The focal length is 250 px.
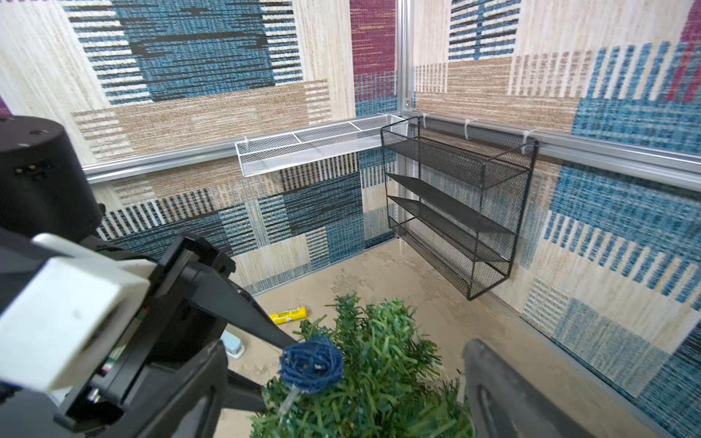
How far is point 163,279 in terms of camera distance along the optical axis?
0.490ft

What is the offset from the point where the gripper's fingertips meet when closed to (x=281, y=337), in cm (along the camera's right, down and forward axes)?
(-4.0, 1.6, 5.2)

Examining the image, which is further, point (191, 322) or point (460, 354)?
point (460, 354)

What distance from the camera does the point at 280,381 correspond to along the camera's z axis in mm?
144

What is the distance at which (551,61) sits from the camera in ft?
1.323

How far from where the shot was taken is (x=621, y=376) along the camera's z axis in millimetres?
447

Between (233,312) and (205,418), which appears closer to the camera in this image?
(205,418)

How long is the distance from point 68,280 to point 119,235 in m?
0.676

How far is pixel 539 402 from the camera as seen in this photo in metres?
0.065

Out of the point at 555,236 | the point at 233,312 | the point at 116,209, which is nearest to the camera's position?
the point at 233,312

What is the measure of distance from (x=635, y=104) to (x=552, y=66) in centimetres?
12.3

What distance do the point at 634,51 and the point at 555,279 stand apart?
377mm

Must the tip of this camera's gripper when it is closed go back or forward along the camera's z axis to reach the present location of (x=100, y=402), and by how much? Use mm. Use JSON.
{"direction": "forward", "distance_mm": 32}

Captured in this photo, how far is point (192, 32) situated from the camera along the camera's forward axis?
493 millimetres

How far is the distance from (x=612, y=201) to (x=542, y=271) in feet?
0.613

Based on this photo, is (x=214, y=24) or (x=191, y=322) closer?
(x=191, y=322)

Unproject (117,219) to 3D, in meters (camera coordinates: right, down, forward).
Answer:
(-0.526, 0.007, 0.565)

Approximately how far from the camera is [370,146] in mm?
650

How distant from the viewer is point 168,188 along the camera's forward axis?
583 millimetres

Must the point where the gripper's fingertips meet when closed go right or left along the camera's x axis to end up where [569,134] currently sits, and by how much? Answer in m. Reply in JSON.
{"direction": "right", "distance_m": 0.362}

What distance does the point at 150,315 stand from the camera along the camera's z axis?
0.449ft

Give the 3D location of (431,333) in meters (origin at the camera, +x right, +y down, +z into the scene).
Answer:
(0.196, 0.250, 0.567)

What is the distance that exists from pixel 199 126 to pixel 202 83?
0.277ft

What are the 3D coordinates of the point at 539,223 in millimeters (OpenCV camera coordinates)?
(400, 13, 509)

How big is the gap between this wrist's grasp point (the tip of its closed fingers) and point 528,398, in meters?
0.057

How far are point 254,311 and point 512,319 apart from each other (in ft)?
2.100

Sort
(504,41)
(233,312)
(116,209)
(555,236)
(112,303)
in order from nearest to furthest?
(112,303) → (233,312) → (504,41) → (555,236) → (116,209)
